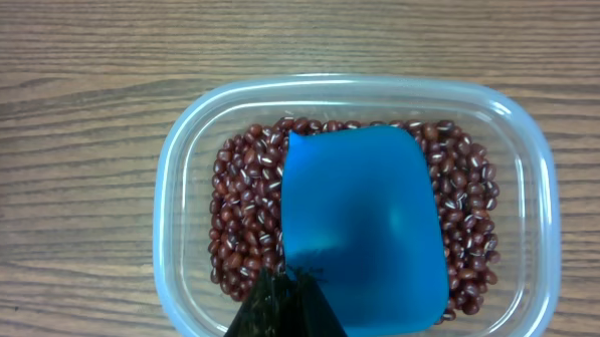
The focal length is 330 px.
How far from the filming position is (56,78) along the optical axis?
0.21 m

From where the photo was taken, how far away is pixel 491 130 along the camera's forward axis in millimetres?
147

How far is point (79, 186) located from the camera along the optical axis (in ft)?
0.67

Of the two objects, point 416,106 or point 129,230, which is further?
point 129,230

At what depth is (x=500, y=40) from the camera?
0.21 metres

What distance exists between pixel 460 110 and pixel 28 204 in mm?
255

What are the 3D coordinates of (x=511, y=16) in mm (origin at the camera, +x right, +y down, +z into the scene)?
(134, -97, 209)

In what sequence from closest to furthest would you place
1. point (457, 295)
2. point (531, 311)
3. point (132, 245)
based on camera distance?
point (531, 311)
point (457, 295)
point (132, 245)

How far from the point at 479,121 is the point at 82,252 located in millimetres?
234

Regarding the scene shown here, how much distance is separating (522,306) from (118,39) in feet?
0.86

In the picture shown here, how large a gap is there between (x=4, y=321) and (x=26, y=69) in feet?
0.53

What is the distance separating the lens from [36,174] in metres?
0.20

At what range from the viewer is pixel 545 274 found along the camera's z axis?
4.97 inches

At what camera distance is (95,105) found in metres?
0.21

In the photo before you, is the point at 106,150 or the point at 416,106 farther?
the point at 106,150

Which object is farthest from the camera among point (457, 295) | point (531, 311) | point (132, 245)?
point (132, 245)

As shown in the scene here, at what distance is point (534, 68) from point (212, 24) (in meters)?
0.21

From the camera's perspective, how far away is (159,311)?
0.646 feet

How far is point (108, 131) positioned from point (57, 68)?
2.19 inches

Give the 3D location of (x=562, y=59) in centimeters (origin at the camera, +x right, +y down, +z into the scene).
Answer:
(16.4, -6.8, 20.6)

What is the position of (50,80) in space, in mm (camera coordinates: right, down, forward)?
(-164, -58, 209)

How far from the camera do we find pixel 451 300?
14.9 centimetres
